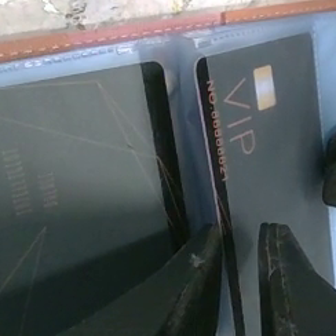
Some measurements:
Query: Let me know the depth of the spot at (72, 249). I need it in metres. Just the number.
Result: 0.143
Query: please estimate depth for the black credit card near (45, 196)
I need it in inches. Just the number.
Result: 5.5
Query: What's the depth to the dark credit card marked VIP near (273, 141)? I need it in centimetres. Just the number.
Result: 16.6
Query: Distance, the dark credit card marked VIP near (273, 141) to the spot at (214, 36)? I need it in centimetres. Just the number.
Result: 3.4
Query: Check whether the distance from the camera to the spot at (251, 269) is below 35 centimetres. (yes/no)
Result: Yes
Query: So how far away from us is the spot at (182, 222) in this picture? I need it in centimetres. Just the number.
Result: 15.8
